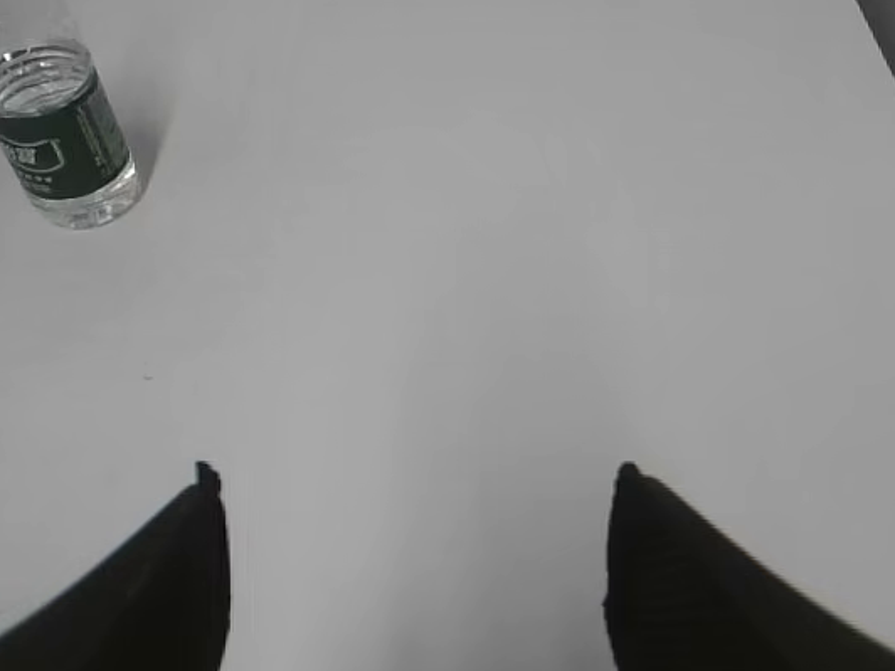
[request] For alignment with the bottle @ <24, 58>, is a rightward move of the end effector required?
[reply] No.
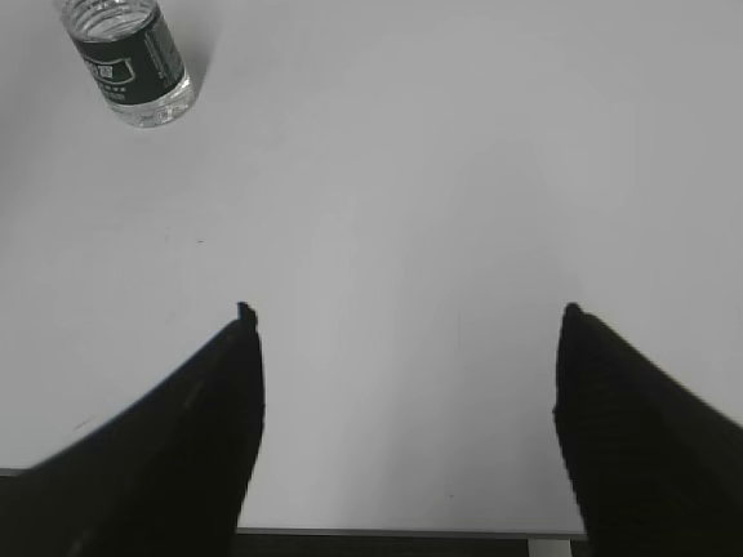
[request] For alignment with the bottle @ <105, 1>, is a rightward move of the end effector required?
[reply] No.
